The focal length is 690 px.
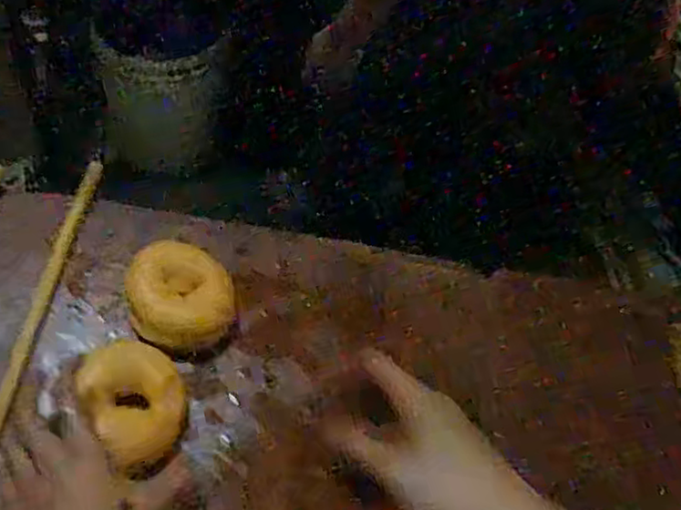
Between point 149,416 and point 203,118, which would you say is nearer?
point 149,416

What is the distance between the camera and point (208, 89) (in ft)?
2.196

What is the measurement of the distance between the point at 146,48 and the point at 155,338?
11.46 inches

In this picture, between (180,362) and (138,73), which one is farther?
(138,73)

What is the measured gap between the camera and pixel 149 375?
55.7 cm

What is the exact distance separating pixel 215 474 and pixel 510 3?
43.5 cm

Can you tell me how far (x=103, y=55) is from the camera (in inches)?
26.00

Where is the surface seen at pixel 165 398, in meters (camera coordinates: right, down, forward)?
(-0.142, 0.115, 0.555)

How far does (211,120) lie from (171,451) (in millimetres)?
317

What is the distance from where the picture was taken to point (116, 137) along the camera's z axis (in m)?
0.669

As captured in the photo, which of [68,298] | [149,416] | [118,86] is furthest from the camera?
[118,86]

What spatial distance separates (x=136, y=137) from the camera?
674mm

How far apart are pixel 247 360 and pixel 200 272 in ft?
0.284

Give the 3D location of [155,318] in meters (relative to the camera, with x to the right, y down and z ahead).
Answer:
(-0.158, 0.054, 0.580)

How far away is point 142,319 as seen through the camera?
22.77 inches

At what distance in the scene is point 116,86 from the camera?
0.666 metres

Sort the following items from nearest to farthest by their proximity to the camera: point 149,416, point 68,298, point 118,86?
point 149,416
point 68,298
point 118,86

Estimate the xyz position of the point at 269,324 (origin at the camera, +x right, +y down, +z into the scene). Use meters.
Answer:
(-0.065, 0.062, 0.622)

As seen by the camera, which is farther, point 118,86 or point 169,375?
point 118,86

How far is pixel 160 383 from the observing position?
1.834 feet

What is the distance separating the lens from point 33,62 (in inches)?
25.48

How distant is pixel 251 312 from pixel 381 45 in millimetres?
269

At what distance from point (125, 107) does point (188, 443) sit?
0.335 meters
